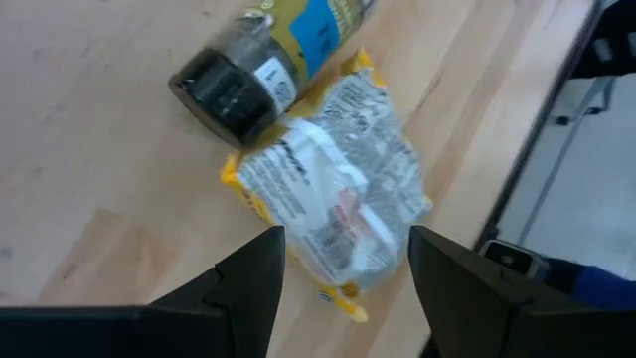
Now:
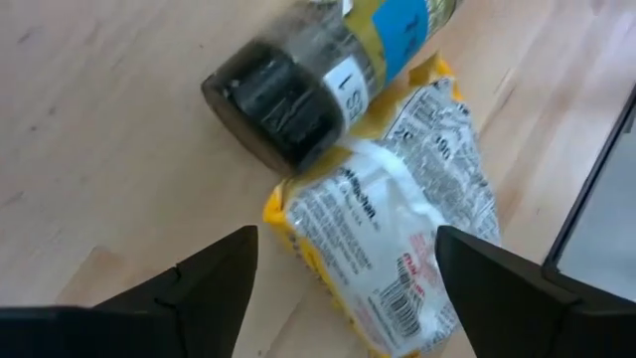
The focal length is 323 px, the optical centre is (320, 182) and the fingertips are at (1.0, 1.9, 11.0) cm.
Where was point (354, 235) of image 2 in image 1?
[290, 188]
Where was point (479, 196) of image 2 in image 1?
[403, 161]
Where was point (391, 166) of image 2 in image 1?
[317, 137]
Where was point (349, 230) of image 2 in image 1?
[285, 184]
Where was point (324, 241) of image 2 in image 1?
[265, 192]
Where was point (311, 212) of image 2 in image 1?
[255, 172]
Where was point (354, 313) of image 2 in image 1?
[295, 249]
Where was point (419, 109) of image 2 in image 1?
[345, 93]
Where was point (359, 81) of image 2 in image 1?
[283, 74]
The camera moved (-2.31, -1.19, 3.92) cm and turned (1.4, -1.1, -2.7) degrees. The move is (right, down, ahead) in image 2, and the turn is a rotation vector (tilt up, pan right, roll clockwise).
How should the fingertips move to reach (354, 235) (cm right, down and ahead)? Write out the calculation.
Same point in image 1: (290, 188)
Lens distortion: small
Corrected for the turn = (290, 188) rotated by (-1.4, 1.1, 2.7) degrees = (296, 195)
Disparity in x = 296 - 354 = -58 px
Pixels from centre = 296 - 320 = -24 px
Depth = (focal length * move right - pixels from centre * move ahead) / disparity = (323 * (-2.31) - (-24) * 3.92) / (-58) = (-746.13 - (-94.08)) / (-58) = -652.05 / (-58) = 11.2 cm
Right of the camera = (x - centre x) * depth / focal length = (354 - 320) * 11.2 / 323 = 1.2 cm
Down from the camera = (y - centre y) * depth / focal length = (235 - 182) * 11.2 / 323 = 1.8 cm
From the fingertips = (right, down, depth) - fingertips = (1.2, 1.8, 11.2) - (1.0, 1.9, 11.0) = (0.2, -0.1, 0.2) cm
Would the fingertips close on that exact spot? yes
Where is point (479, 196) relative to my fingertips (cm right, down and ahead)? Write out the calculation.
Same point in image 1: (403, 161)
Lens distortion: small
Corrected for the turn = (403, 161) rotated by (-1.4, 1.1, 2.7) degrees = (410, 173)
Disparity in x = 410 - 479 = -69 px
Pixels from centre = 410 - 320 = 90 px
Depth = (focal length * move right - pixels from centre * move ahead) / disparity = (323 * (-2.31) - 90 * 3.92) / (-69) = (-746.13 - 352.8) / (-69) = -1098.93 / (-69) = 15.9 cm
Right of the camera = (x - centre x) * depth / focal length = (479 - 320) * 15.9 / 323 = 7.8 cm
Down from the camera = (y - centre y) * depth / focal length = (196 - 182) * 15.9 / 323 = 0.7 cm
From the fingertips = (right, down, depth) - fingertips = (7.8, 0.7, 15.9) - (1.0, 1.9, 11.0) = (6.8, -1.2, 4.9) cm
Would the fingertips close on that exact spot? no
